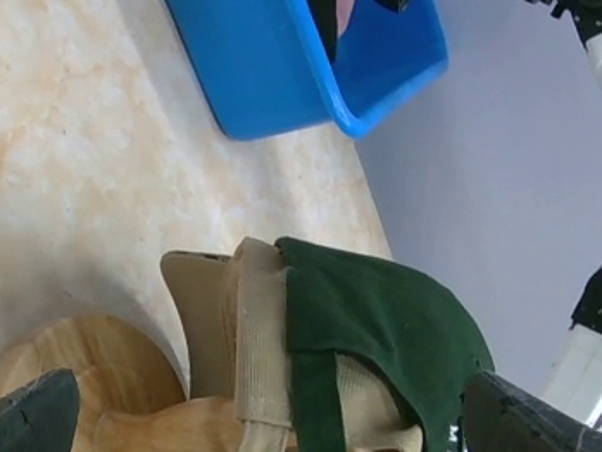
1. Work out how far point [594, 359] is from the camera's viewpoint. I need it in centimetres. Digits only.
56.9
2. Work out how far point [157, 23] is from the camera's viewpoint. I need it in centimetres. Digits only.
56.9
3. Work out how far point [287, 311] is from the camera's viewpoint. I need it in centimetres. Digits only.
25.5
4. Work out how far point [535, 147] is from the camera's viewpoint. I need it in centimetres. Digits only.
84.5
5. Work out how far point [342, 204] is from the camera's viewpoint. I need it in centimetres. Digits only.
79.1
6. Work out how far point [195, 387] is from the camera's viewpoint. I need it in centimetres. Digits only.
44.6
